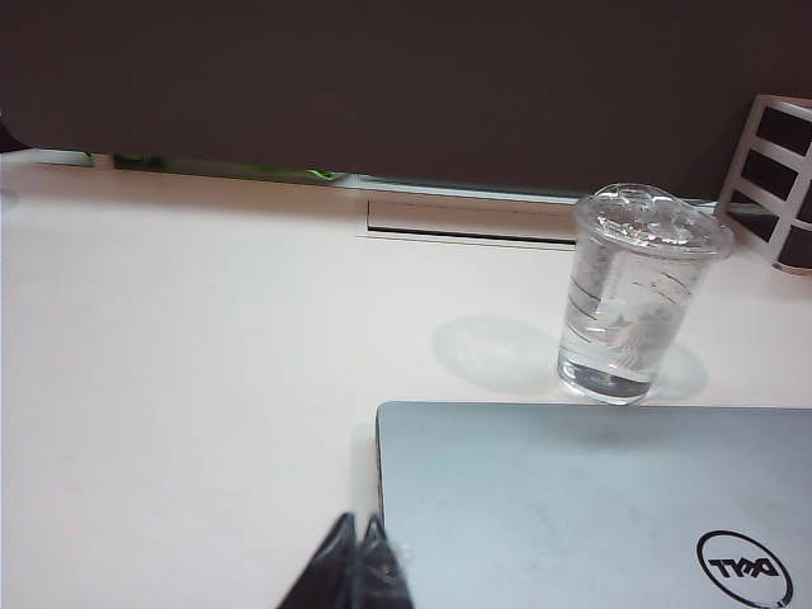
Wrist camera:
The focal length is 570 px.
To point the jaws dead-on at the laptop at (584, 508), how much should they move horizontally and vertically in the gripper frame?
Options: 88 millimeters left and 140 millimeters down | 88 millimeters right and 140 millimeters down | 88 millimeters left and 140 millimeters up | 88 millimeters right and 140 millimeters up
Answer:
88 millimeters right and 140 millimeters down
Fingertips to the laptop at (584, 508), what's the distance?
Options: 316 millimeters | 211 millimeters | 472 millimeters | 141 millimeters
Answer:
211 millimeters
